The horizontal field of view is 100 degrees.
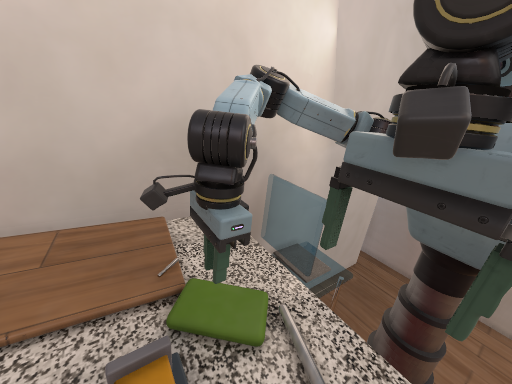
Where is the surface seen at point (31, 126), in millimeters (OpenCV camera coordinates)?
(-538, -157, 515)

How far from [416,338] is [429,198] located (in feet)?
1.903

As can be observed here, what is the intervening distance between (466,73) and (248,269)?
465mm

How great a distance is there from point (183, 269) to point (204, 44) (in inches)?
25.69

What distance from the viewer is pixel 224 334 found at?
32.7 cm

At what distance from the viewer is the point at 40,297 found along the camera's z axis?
0.353 meters

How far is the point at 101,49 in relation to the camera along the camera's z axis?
53.6 cm

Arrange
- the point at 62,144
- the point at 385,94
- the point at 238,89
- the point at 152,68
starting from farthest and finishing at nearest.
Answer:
the point at 385,94 > the point at 152,68 > the point at 62,144 > the point at 238,89

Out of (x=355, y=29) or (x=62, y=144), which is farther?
(x=355, y=29)

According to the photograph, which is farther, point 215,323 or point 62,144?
point 62,144

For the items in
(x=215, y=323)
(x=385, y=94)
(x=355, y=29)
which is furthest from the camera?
(x=385, y=94)

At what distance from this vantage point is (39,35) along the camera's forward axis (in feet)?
1.552

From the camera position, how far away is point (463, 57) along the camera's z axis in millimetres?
123

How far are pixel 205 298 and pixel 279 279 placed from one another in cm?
17.1

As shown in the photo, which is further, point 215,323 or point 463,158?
point 215,323

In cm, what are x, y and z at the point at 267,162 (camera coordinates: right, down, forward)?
(5.2, -13.3, 97.2)

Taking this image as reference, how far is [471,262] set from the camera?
0.409m

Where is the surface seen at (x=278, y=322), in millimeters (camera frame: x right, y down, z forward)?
(39, 229, 377)

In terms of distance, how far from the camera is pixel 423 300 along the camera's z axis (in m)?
0.508

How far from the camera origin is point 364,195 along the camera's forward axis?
162.8cm

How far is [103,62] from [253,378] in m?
0.744

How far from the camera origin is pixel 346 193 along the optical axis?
22.7 cm

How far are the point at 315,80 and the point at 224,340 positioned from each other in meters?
1.012
